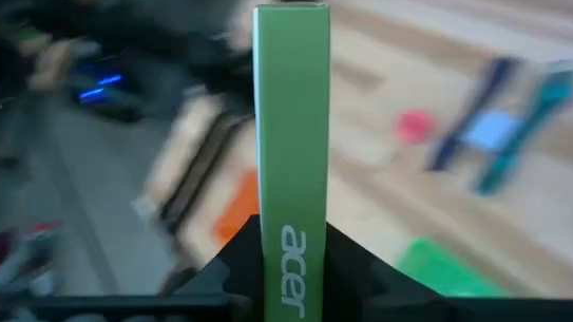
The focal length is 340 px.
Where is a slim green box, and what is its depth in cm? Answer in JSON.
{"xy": [291, 25], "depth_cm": 6.7}
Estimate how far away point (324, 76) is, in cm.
6.9
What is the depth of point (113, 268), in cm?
244.5
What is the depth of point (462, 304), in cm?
3.6
